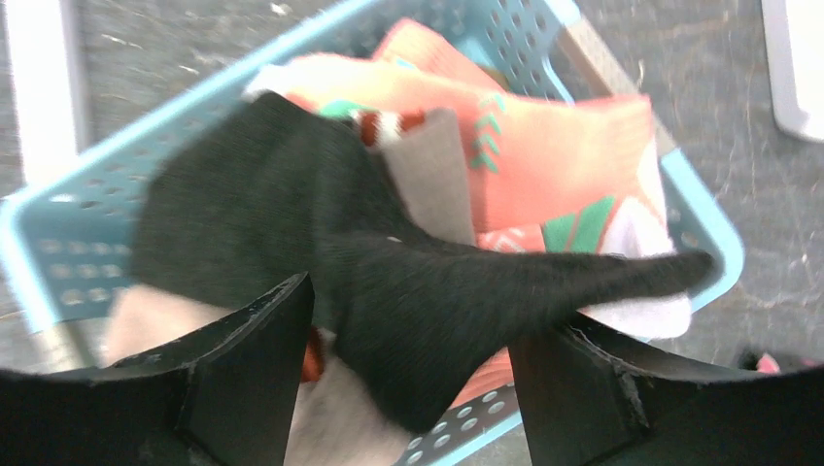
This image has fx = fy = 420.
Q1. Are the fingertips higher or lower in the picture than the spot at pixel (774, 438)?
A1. higher

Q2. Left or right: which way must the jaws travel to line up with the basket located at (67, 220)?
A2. left

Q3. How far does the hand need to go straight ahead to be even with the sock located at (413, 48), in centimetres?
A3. 12.0

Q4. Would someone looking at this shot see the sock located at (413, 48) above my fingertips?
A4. yes

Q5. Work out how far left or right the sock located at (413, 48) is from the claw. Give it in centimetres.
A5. 0.3 to the right

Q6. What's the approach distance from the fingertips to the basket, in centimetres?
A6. 6.4

